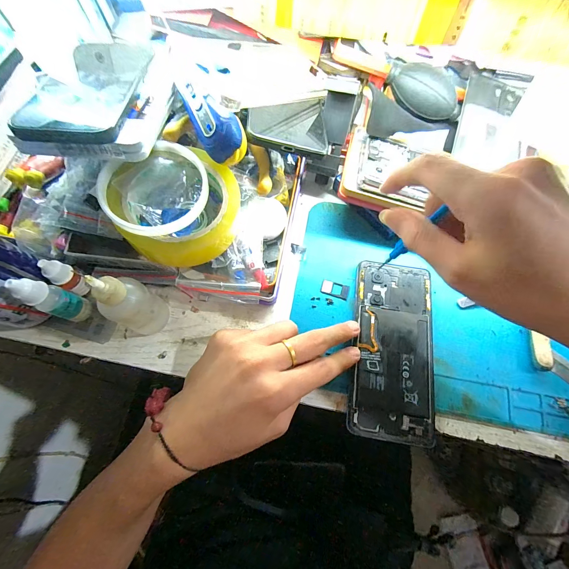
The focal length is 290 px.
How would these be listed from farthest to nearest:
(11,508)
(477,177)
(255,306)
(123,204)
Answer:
(11,508) → (255,306) → (123,204) → (477,177)

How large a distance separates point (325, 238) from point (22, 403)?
639 millimetres

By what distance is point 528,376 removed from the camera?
266mm

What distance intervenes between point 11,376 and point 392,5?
2.430 ft

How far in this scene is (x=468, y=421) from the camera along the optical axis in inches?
10.05

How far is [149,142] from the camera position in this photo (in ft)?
0.762

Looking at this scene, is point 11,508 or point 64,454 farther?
point 64,454

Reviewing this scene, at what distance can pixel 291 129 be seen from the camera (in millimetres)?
290

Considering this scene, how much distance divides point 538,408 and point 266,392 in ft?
0.812

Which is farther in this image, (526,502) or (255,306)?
(526,502)

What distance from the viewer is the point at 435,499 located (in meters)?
0.928

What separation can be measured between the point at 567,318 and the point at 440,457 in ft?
3.413

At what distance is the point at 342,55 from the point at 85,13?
29.8cm

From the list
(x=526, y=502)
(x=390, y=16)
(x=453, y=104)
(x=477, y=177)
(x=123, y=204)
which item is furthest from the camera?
(x=526, y=502)

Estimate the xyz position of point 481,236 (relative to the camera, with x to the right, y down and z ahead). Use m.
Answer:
(0.107, -0.026, 0.158)

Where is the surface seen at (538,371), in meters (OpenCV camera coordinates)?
(0.230, 0.079, 0.266)

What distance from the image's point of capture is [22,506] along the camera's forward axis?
0.563m

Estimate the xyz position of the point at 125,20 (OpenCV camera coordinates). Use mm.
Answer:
(-202, -333, 362)

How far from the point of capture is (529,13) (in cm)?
18.2

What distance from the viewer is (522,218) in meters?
0.146

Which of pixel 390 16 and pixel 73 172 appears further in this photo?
pixel 73 172

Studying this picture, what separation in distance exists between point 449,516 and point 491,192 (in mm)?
1150

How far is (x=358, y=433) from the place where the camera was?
239mm
